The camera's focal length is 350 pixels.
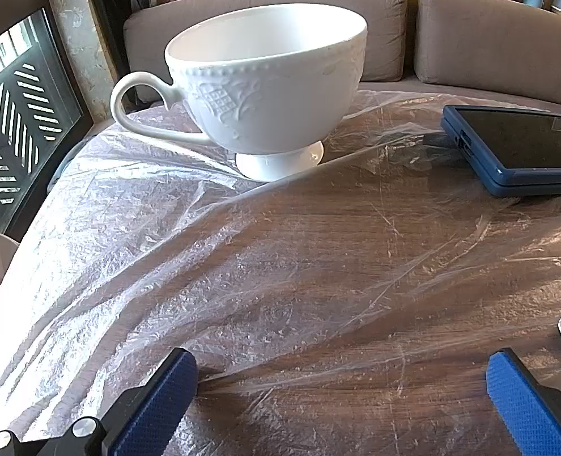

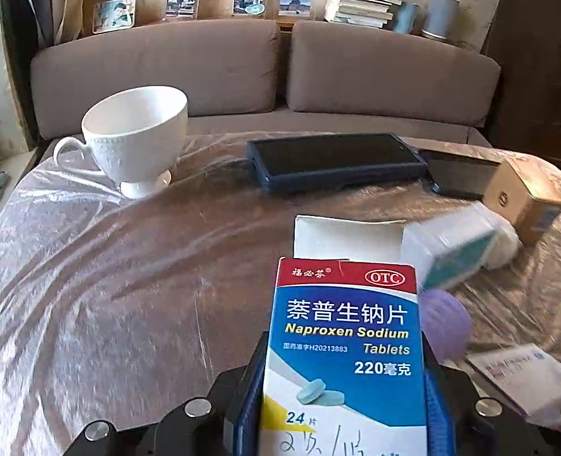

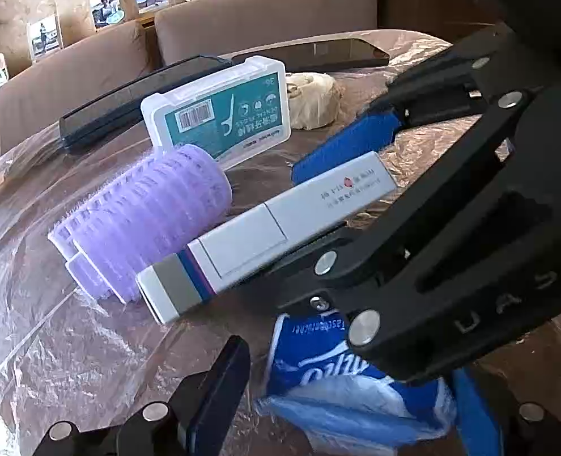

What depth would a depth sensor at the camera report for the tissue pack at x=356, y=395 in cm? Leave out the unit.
8.5
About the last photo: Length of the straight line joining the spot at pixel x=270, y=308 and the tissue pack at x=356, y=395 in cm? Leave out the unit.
5.6
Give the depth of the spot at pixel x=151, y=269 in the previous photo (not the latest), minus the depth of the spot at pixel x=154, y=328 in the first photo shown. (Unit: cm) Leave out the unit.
10.0
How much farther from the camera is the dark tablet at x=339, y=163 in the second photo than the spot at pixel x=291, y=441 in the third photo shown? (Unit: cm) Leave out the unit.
19.2
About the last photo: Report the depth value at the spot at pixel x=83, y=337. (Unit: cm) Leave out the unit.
13.1
